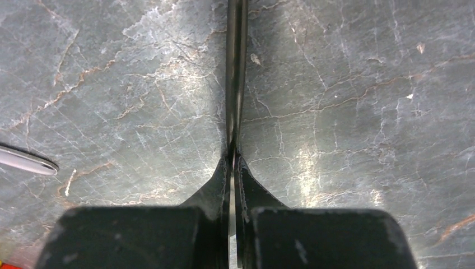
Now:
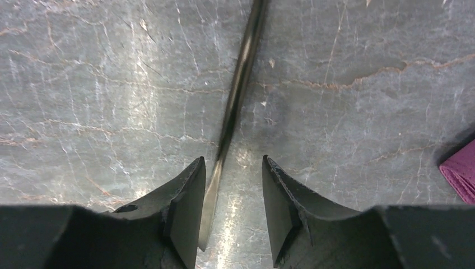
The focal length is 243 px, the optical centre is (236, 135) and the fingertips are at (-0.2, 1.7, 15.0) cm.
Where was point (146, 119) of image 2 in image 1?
[274, 148]
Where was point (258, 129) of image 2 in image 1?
[403, 125]
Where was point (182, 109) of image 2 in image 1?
[311, 128]
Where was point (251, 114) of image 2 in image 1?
[393, 112]
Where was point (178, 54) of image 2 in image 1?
[300, 76]
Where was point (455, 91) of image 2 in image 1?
out of view
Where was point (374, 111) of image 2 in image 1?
out of view
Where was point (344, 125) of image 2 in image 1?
out of view
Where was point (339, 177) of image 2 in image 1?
out of view
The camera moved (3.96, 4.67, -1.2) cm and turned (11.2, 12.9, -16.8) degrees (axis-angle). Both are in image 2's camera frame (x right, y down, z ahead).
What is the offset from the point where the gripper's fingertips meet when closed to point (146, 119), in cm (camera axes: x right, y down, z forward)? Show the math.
In image 1: (274, 148)
Lens distortion: small
With the camera's turn undone = (274, 148) rotated by (-11.2, -12.9, 16.8) degrees = (207, 199)
Parallax in y = 199 - 119 = 80 px
Pixels from centre = 199 - 135 = 64 px
Depth = (focal length * move down - pixels from centre * move ahead) / parallax = (243 * 4.67 - 64 * (-1.2)) / 80 = (1134.81 - (-76.8)) / 80 = 1211.61 / 80 = 15.1 cm
Right of the camera = (x - centre x) * depth / focal length = (146 - 236) * 15.1 / 243 = -5.6 cm
Down from the camera = (y - centre y) * depth / focal length = (119 - 135) * 15.1 / 243 = -1.0 cm
From the fingertips = (right, down, depth) - fingertips = (-5.6, -1.0, 15.1) - (-0.2, 1.7, 15.0) = (-5.4, -2.7, 0.1) cm
Between the fingers? no
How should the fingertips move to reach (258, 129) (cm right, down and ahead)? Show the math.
In image 1: (403, 125)
Lens distortion: small
With the camera's turn undone = (403, 125) rotated by (-11.2, -12.9, 16.8) degrees = (326, 208)
Parallax in y = 208 - 129 = 79 px
Pixels from centre = 208 - 135 = 73 px
Depth = (focal length * move down - pixels from centre * move ahead) / parallax = (243 * 4.67 - 73 * (-1.2)) / 79 = (1134.81 - (-87.6)) / 79 = 1222.41 / 79 = 15.5 cm
Right of the camera = (x - centre x) * depth / focal length = (258 - 236) * 15.5 / 243 = 1.4 cm
Down from the camera = (y - centre y) * depth / focal length = (129 - 135) * 15.5 / 243 = -0.4 cm
From the fingertips = (right, down, depth) - fingertips = (1.4, -0.4, 15.5) - (-0.2, 1.7, 15.0) = (1.6, -2.1, 0.5) cm
Between the fingers? no
